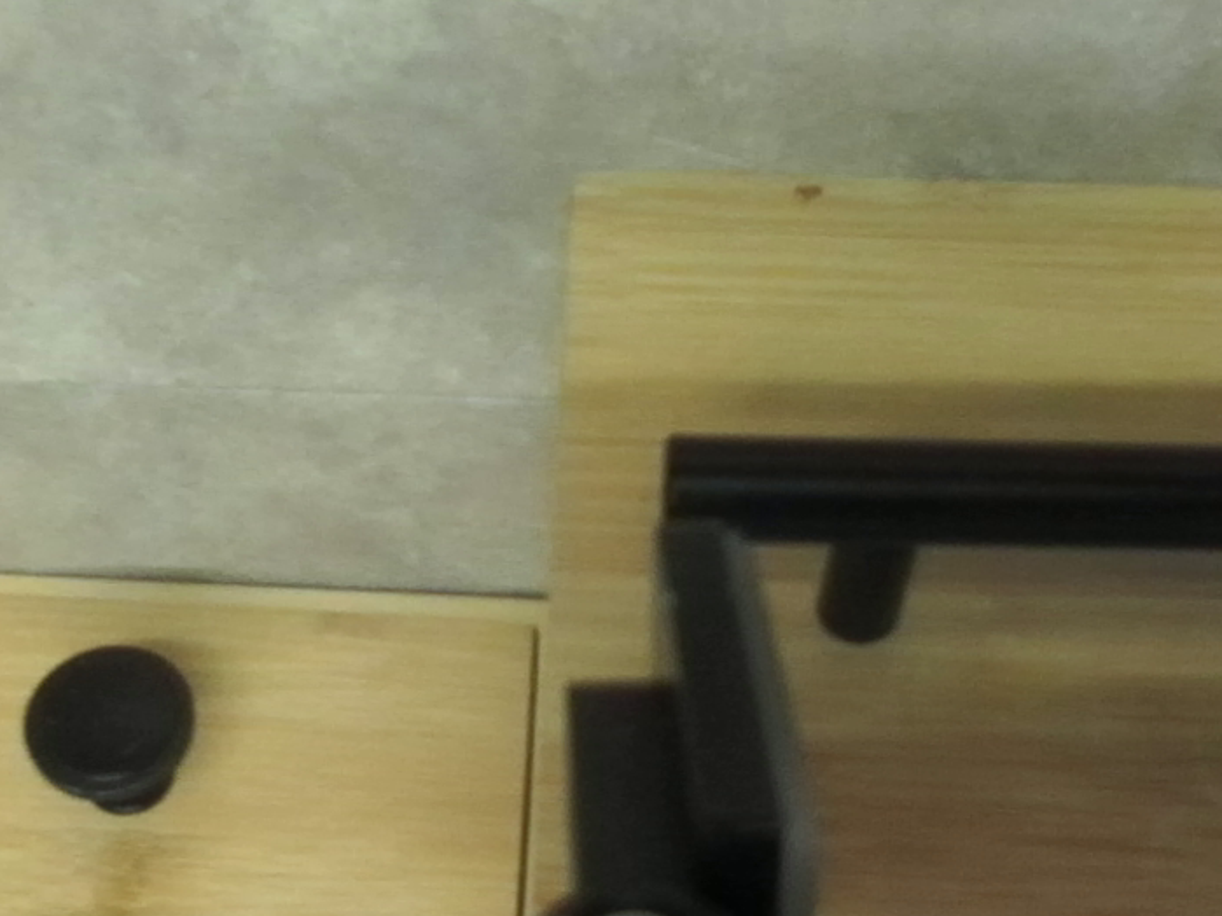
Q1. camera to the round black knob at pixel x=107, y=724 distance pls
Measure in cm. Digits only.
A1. 34.6

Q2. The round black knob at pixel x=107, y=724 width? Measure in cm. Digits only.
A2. 3.0

